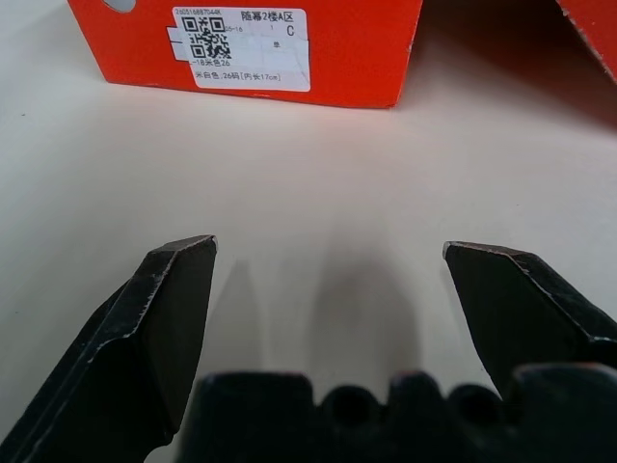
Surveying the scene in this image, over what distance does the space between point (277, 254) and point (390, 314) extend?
0.134ft

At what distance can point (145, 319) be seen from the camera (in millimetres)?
60

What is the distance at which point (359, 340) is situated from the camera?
0.351ft

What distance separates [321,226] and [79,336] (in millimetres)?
86

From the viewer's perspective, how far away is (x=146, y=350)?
5.9 centimetres

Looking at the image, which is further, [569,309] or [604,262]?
[604,262]

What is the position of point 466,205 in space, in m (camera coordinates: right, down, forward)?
(0.059, -0.009, 0.138)

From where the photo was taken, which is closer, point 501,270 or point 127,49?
point 501,270

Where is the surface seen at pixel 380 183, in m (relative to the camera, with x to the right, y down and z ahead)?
(0.029, -0.018, 0.146)

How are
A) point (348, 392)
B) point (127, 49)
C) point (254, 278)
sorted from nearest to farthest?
point (348, 392)
point (254, 278)
point (127, 49)

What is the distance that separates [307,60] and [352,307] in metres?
0.10

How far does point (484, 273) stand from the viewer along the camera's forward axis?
0.08m

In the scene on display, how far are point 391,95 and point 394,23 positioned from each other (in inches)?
1.19

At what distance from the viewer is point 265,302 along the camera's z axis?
11.4cm

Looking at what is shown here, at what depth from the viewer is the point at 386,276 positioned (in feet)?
0.39

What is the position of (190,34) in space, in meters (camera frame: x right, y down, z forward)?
(-0.047, -0.082, 0.157)

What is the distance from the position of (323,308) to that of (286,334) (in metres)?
0.01

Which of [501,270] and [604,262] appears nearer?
[501,270]

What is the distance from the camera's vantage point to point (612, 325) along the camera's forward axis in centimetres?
6.0

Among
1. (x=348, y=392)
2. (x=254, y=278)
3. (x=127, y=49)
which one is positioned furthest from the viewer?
(x=127, y=49)

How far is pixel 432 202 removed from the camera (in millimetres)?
139

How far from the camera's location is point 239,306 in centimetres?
11.4

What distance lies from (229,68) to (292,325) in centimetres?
11.7
